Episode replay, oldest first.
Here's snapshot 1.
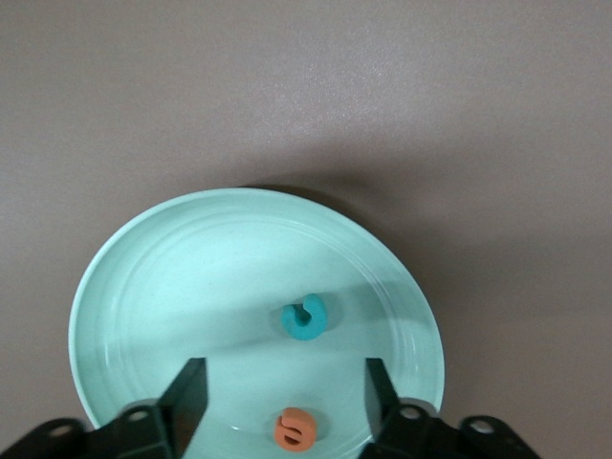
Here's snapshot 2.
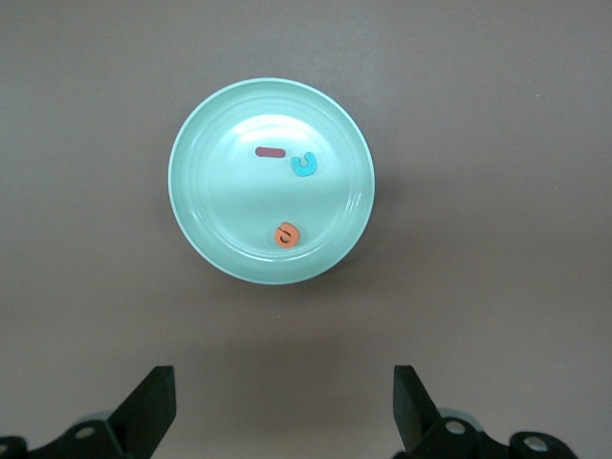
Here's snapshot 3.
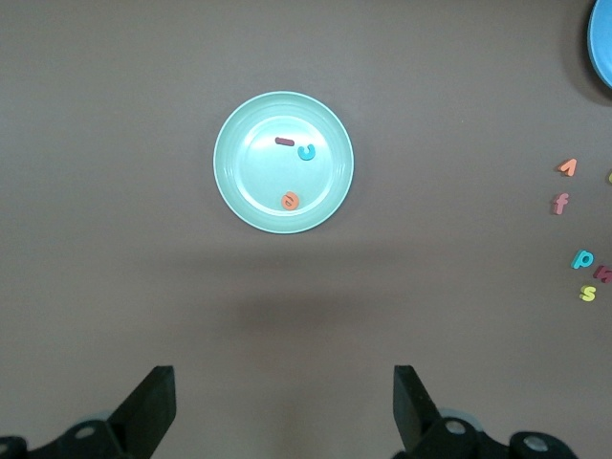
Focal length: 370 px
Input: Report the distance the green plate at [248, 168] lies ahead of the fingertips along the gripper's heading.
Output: 38.7 cm
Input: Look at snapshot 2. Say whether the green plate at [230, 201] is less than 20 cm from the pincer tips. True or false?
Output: false
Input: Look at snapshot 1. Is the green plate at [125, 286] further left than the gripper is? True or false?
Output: true
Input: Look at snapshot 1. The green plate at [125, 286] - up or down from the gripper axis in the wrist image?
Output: up
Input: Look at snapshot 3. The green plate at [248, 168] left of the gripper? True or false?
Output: true
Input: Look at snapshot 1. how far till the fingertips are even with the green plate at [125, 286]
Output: 3.8 cm
